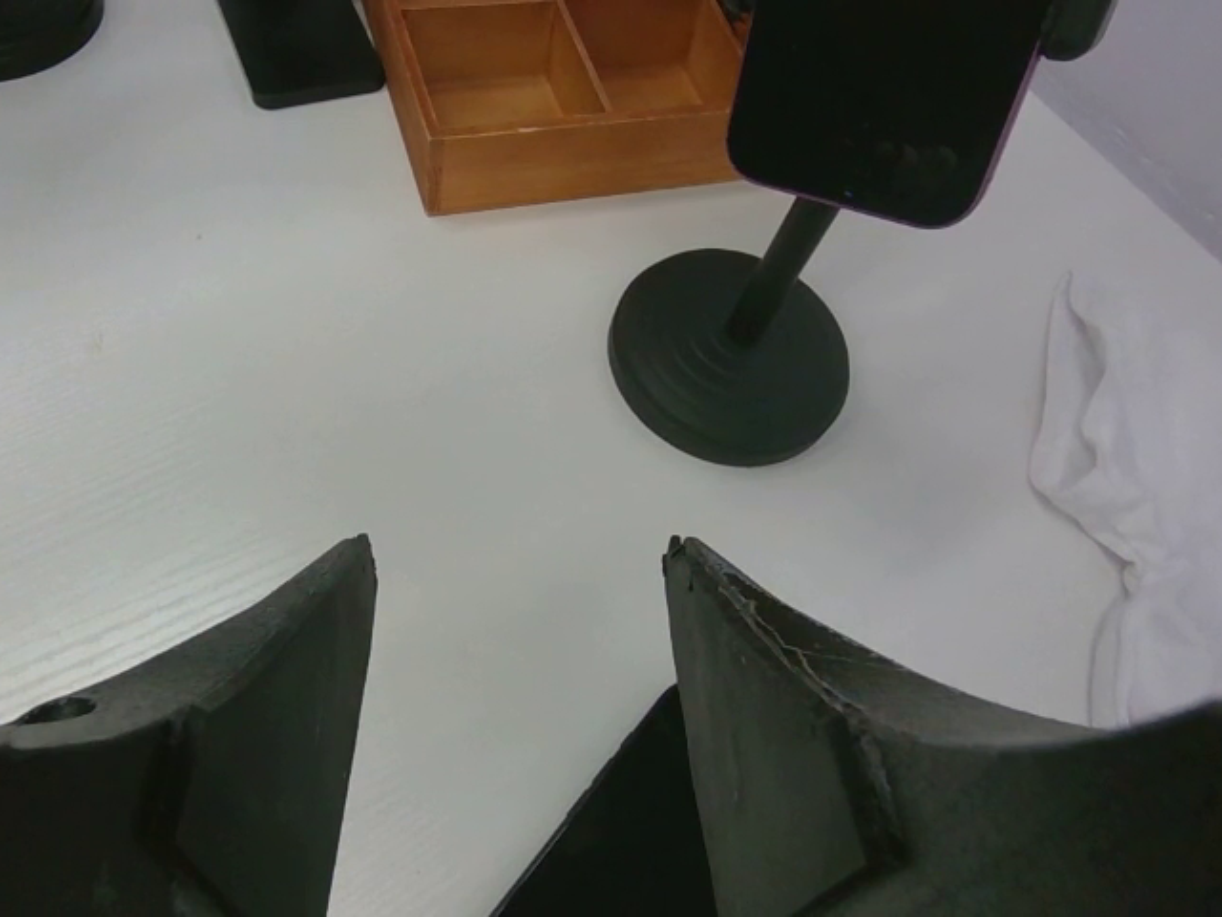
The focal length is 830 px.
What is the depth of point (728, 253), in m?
0.40
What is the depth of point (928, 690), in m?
0.08
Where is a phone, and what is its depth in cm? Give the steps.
Location: (884, 81)
Edges: (745, 61), (1012, 119)
Size in the image = sqrt((1012 - 745)**2 + (119 - 61)**2) = 273 px
Physical size ~ 6.8 cm
Distance = focal length * physical size / size in the image = 830 * 6.8 / 273 = 20.7 cm
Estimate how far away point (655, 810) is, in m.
0.29
